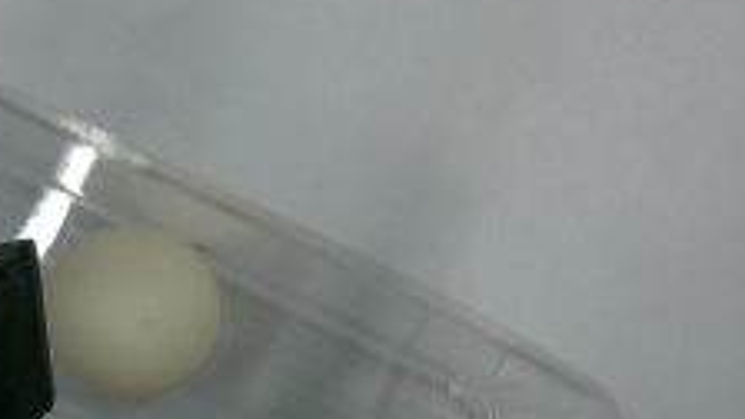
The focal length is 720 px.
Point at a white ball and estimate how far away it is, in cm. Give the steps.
Position in the image: (131, 284)
Opposite edges: (134, 227), (134, 397)
Size in pixels = 397 − 227 = 170 px
Physical size ≈ 4.3 cm
Depth = focal length × physical size ÷ size in pixels = 720 × 4.3 ÷ 170 = 18.2 cm
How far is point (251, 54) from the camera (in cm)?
20.4
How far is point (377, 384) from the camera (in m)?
0.193
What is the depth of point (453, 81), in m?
0.207
